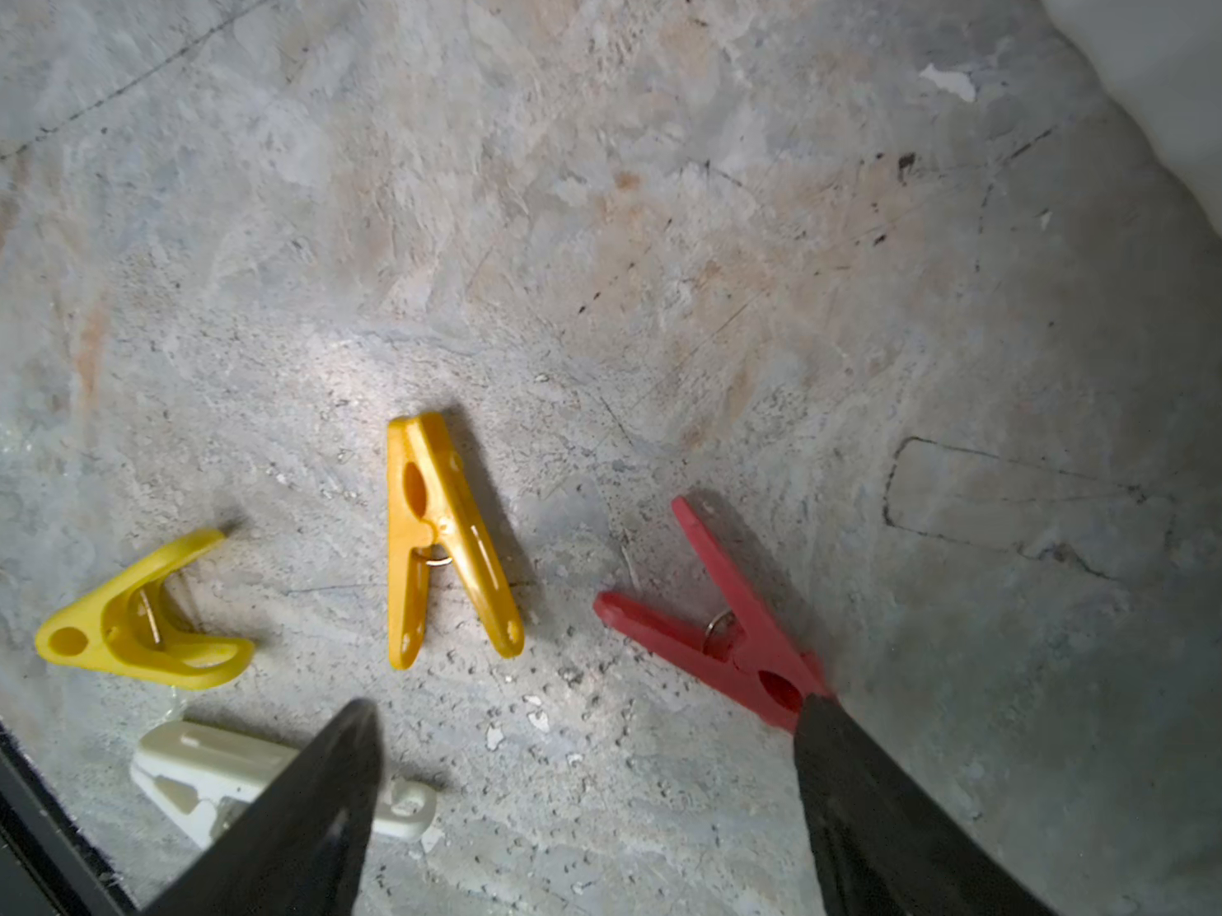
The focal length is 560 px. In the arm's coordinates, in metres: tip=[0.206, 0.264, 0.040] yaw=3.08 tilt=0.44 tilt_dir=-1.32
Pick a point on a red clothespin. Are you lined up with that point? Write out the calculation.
Red clothespin: pixel (746, 660)
Spot straight below the gripper: (600, 636)
Gap right in the picture ≈ 0.032 m
Gap up in the picture ≈ 0.001 m
Picture right, in the arm's axes = (cos(yaw), sin(yaw)) = (cos(3.08), sin(3.08)) = (-0.998, 0.062)
Picture up, in the arm's axes = (-sin(yaw), cos(yaw)) = (-0.062, -0.998)
Move = gap right * picture right + gap up * picture up = 0.032 * (-0.998, 0.062) + 0.001 * (-0.062, -0.998) = (-0.032, 0.001) m
Goal = tip + move = (0.206, 0.264) + (-0.032, 0.001) = (0.174, 0.265) m
Distance to move = sqrt((-0.032)^2 + 0.001^2) = 0.032 m
Lined up (within 0.02 m)? 0.032 >= 0.02, so no
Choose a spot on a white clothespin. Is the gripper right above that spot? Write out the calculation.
White clothespin: pixel (202, 769)
Spot straight below the gripper: (600, 636)
Gap right in the picture ≈ -0.096 m
Gap up in the picture ≈ -0.032 m
Picture right, in the arm's axes = (cos(yaw), sin(yaw)) = (cos(3.08), sin(3.08)) = (-0.998, 0.062)
Picture up, in the arm's axes = (-sin(yaw), cos(yaw)) = (-0.062, -0.998)
Move = gap right * picture right + gap up * picture up = -0.096 * (-0.998, 0.062) + (-0.032) * (-0.062, -0.998) = (0.098, 0.026) m
Goal = tip + move = (0.206, 0.264) + (0.098, 0.026) = (0.304, 0.290) m
Distance to move = sqrt(0.098^2 + 0.026^2) = 0.101 m
Lined up (within 0.02 m)? 0.101 >= 0.02, so no
